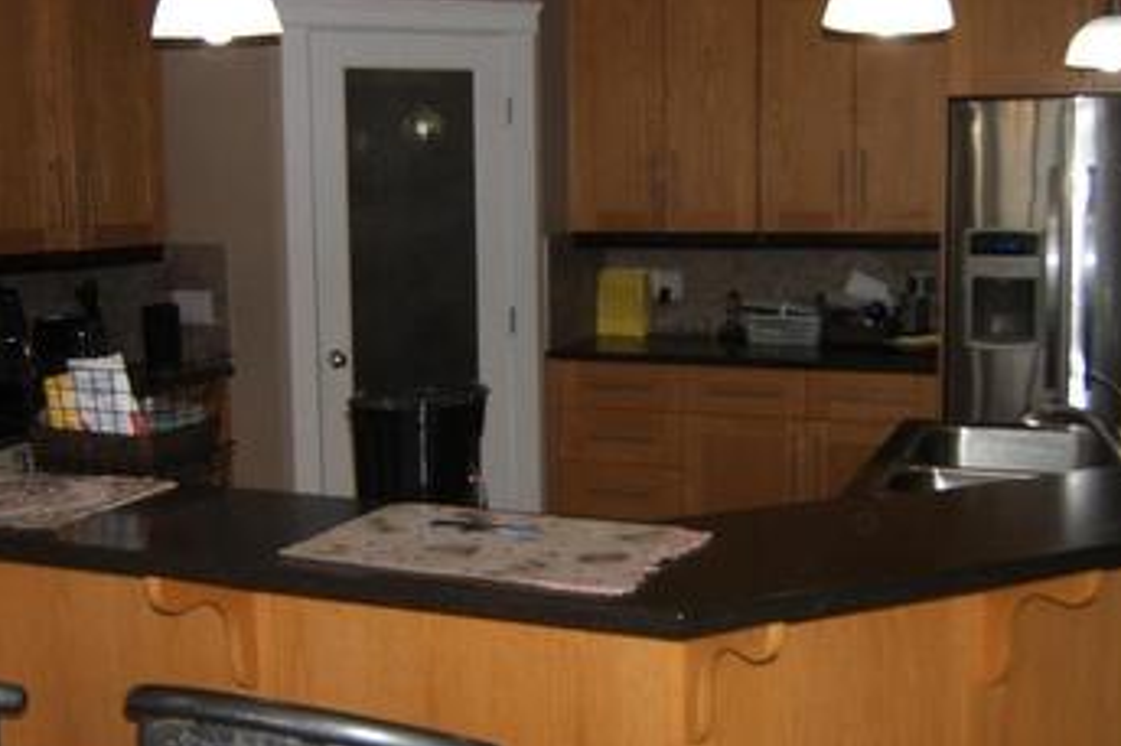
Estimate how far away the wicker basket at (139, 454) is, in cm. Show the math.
Endpoints: (33, 458), (222, 450)
Actual span: about 33.3 cm
Span in the image = sqrt((222 - 33)^2 + (458 - 450)^2) = 189 px
Focal length: about 1410 px
Distance = focal length * actual span / span in the image = 1410 * 33.3 / 189 = 248.4 cm
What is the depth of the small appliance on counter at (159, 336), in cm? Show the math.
Endpoints: (158, 301), (164, 371)
Actual span: about 24.1 cm
Span in the image = sqrt((164 - 158)^2 + (371 - 301)^2) = 70 px
Distance = focal length * actual span / span in the image = 1410 * 24.1 / 70 = 485.4 cm
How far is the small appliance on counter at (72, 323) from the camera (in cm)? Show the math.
Endpoints: (30, 346), (105, 321)
Actual span: about 25.7 cm
Span in the image = sqrt((105 - 30)^2 + (346 - 321)^2) = 79 px
Distance = focal length * actual span / span in the image = 1410 * 25.7 / 79 = 458.7 cm
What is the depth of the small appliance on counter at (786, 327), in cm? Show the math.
Endpoints: (741, 325), (822, 328)
Actual span: about 30.6 cm
Span in the image = sqrt((822 - 741)^2 + (328 - 325)^2) = 81 px
Distance = focal length * actual span / span in the image = 1410 * 30.6 / 81 = 532.7 cm
